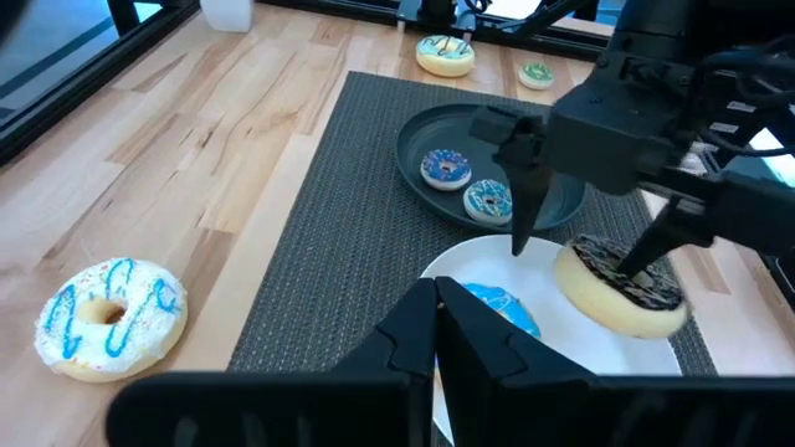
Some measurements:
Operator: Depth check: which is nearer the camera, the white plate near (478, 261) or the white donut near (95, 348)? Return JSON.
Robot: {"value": "white donut"}
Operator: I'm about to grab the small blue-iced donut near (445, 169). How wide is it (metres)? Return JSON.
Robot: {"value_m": 0.048}
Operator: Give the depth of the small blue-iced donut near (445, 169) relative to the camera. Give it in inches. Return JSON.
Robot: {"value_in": 15.6}
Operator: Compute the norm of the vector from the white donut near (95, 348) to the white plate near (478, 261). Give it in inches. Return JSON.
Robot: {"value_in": 10.5}
